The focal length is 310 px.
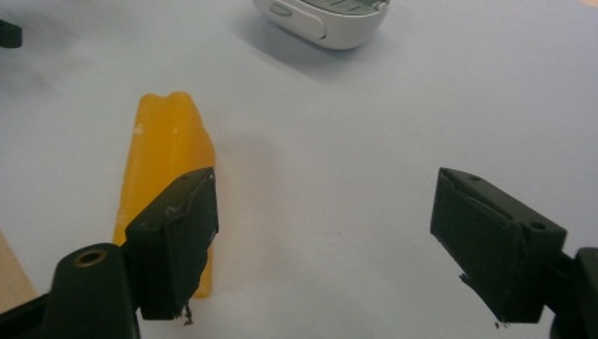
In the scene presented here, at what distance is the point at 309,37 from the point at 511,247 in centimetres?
23.6

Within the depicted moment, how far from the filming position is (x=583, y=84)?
0.255 m

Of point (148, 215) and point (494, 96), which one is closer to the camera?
point (148, 215)

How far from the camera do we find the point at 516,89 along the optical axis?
0.254m

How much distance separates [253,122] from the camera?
24.8cm

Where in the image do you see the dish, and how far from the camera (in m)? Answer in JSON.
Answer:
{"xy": [332, 17], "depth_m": 0.229}

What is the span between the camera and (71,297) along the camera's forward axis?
0.173 ft

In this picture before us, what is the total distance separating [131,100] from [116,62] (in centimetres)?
5.5

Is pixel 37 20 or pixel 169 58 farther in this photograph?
pixel 37 20

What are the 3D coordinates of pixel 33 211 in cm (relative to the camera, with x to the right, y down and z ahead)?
(-18.9, 3.0, 21.6)

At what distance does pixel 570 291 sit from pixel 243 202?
18.0 centimetres

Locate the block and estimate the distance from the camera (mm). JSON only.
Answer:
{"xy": [165, 163], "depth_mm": 155}

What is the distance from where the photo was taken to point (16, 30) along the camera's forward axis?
24.3 centimetres

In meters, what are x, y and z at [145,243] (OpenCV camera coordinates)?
(-0.033, 0.016, 0.065)

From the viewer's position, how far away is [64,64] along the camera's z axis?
0.943ft

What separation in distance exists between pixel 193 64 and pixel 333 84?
13.0cm

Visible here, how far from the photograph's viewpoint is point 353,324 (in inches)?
6.92

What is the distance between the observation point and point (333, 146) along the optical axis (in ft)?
0.768

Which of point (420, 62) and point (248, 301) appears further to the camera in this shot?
point (420, 62)
